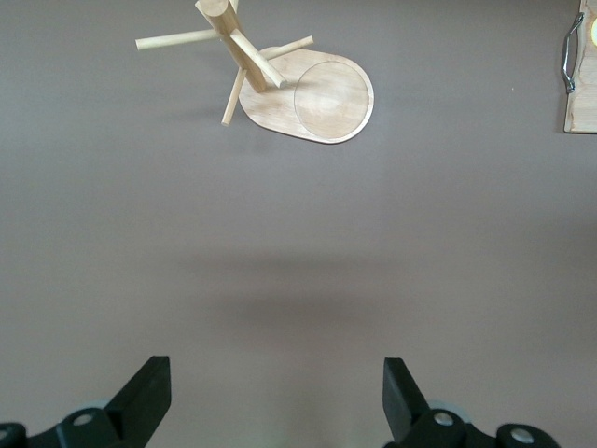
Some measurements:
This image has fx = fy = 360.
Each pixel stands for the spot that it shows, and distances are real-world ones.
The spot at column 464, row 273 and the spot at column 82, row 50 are 729 mm apart.
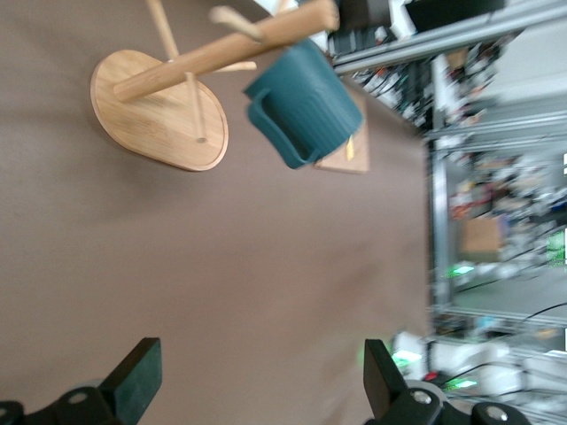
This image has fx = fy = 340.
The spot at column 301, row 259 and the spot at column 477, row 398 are 887 mm apart.
